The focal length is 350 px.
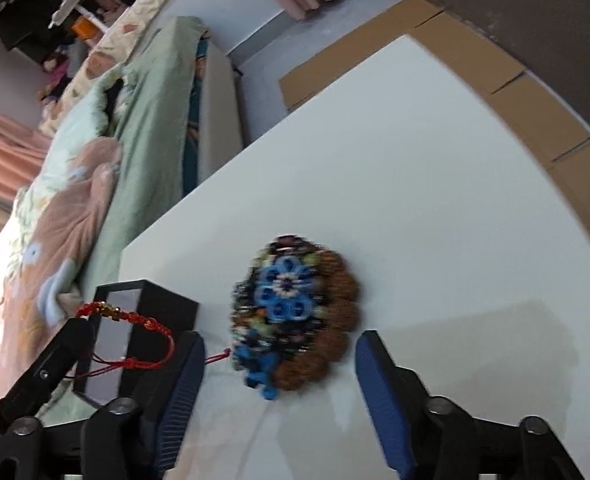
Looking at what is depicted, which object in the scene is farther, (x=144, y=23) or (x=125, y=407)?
(x=144, y=23)

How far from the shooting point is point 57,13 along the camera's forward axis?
3.867ft

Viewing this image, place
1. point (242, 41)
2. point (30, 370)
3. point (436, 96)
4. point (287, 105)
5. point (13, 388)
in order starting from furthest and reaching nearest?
1. point (242, 41)
2. point (287, 105)
3. point (436, 96)
4. point (30, 370)
5. point (13, 388)

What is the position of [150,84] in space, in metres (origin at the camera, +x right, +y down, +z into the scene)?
(-0.405, -0.446, 0.853)

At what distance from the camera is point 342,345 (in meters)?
0.19

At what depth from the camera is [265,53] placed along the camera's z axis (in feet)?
4.97

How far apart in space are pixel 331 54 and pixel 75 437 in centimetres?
133.8

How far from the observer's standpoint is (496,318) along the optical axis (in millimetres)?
142

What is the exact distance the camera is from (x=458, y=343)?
15.0 cm

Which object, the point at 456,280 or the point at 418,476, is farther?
the point at 456,280

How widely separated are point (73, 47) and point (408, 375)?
8.737 feet

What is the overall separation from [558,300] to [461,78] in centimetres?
82.6

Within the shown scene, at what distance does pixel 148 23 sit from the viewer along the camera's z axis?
1320mm

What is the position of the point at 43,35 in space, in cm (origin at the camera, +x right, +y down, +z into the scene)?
(-153.1, -130.3, 143.3)

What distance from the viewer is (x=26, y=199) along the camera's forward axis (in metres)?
1.07

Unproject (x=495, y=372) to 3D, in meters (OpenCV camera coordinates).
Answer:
(0.093, 0.060, 0.132)

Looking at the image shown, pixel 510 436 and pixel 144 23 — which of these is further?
pixel 144 23

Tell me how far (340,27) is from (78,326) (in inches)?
56.31

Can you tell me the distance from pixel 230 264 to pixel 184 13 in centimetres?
159.8

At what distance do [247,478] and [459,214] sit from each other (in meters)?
0.21

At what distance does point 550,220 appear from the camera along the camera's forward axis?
5.51 inches

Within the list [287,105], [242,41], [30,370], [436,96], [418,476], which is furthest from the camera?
[242,41]

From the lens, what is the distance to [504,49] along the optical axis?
68.8 centimetres
